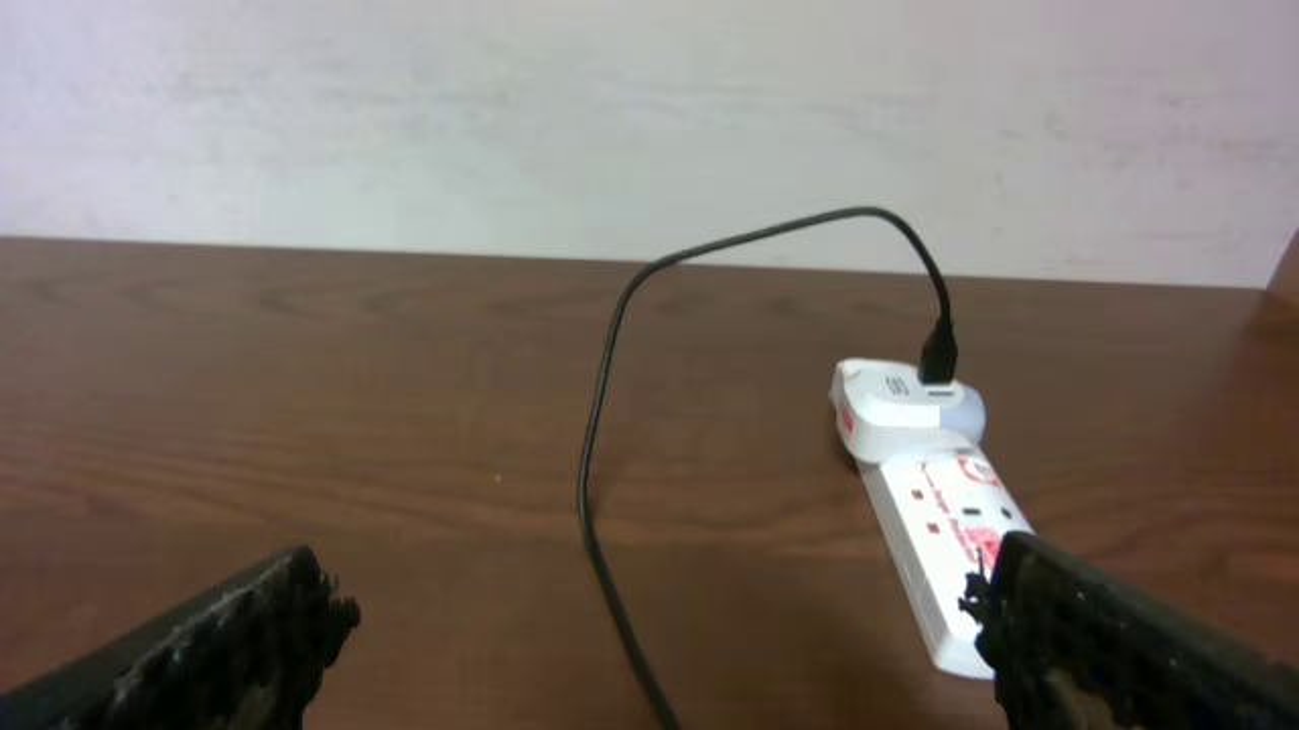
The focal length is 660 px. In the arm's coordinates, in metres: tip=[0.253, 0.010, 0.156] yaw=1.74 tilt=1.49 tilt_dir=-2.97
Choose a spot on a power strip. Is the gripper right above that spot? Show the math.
Power strip: at (944, 530)
Where the gripper would land: below the picture
Offset right in the picture ≈ 0.138 m
Offset up in the picture ≈ 0.161 m
Picture right, in the arm's axes = (cos(yaw), sin(yaw)) = (cos(1.74), sin(1.74)) = (-0.168, 0.986)
Picture up, in the arm's axes = (-sin(yaw), cos(yaw)) = (-0.986, -0.168)
Move = offset right * picture right + offset up * picture up = 0.138 * (-0.168, 0.986) + 0.161 * (-0.986, -0.168) = (-0.182, 0.109) m
New position = tip + move = (0.253, 0.010) + (-0.182, 0.109) = (0.071, 0.119) m
Distance to move = sqrt((-0.182)^2 + 0.109^2) = 0.212 m
Lined up (within 0.02 m)? 0.212 >= 0.02, so no
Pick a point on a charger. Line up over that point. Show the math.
Charger: at (587, 447)
Where the gripper would land: below the picture
Offset right in the picture ≈ -0.031 m
Offset up in the picture ≈ 0.226 m
Picture right, in the arm's axes = (cos(yaw), sin(yaw)) = (cos(1.74), sin(1.74)) = (-0.168, 0.986)
Picture up, in the arm's axes = (-sin(yaw), cos(yaw)) = (-0.986, -0.168)
Move = offset right * picture right + offset up * picture up = -0.031 * (-0.168, 0.986) + 0.226 * (-0.986, -0.168) = (-0.218, -0.069) m
New position = tip + move = (0.253, 0.010) + (-0.218, -0.069) = (0.035, -0.059) m
Distance to move = sqrt((-0.218)^2 + (-0.069)^2) = 0.229 m
Lined up to begin with (within 0.02 m)? 0.229 >= 0.02, so no
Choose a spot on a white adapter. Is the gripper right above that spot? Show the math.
White adapter: at (892, 406)
Where the gripper would land: below the picture
Offset right in the picture ≈ 0.124 m
Offset up in the picture ≈ 0.213 m
Picture right, in the arm's axes = (cos(yaw), sin(yaw)) = (cos(1.74), sin(1.74)) = (-0.168, 0.986)
Picture up, in the arm's axes = (-sin(yaw), cos(yaw)) = (-0.986, -0.168)
Move = offset right * picture right + offset up * picture up = 0.124 * (-0.168, 0.986) + 0.213 * (-0.986, -0.168) = (-0.231, 0.086) m
New position = tip + move = (0.253, 0.010) + (-0.231, 0.086) = (0.022, 0.096) m
Distance to move = sqrt((-0.231)^2 + 0.086^2) = 0.246 m
Lined up (within 0.02 m)? 0.246 >= 0.02, so no
